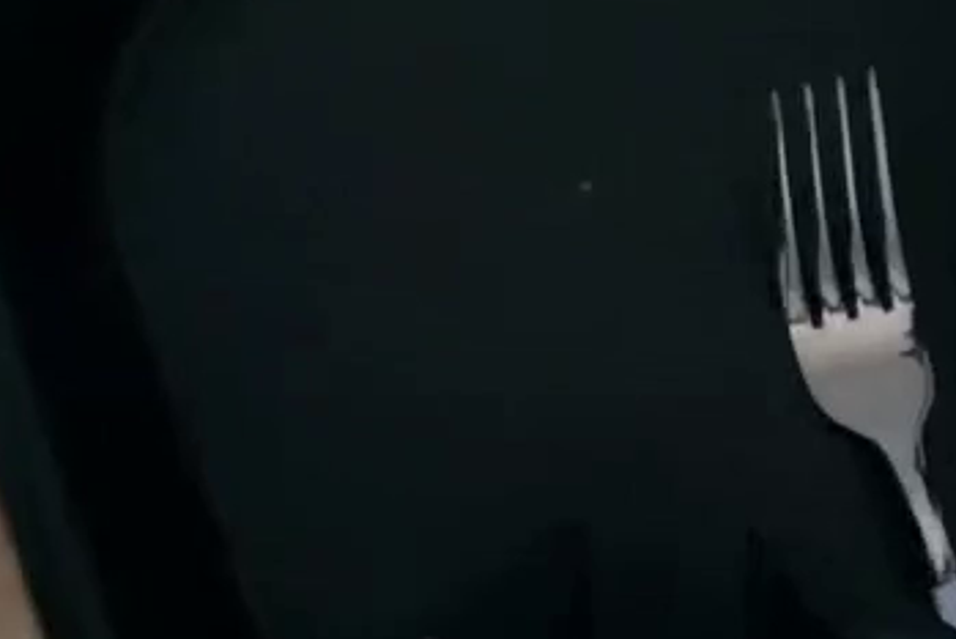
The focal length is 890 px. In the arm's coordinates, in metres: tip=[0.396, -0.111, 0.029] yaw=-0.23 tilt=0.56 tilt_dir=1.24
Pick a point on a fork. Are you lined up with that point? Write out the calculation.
Fork: pixel (845, 270)
Spot straight below the gripper: (667, 572)
Offset right in the image ≈ 0.027 m
Offset up in the image ≈ 0.043 m
Image right, in the arm's axes = (cos(yaw), sin(yaw)) = (cos(-0.23), sin(-0.23)) = (0.974, -0.228)
Image up, in the arm's axes = (-sin(yaw), cos(yaw)) = (0.228, 0.974)
Move = offset right · image right + offset up · image up = 0.027 · (0.974, -0.228) + 0.043 · (0.228, 0.974) = (0.036, 0.036) m
New position = tip + move = (0.396, -0.111) + (0.036, 0.036) = (0.432, -0.075) m
Distance to move = √(0.036² + 0.036²) = 0.051 m
Lined up (within 0.02 m)? 0.051 ≥ 0.02, so no
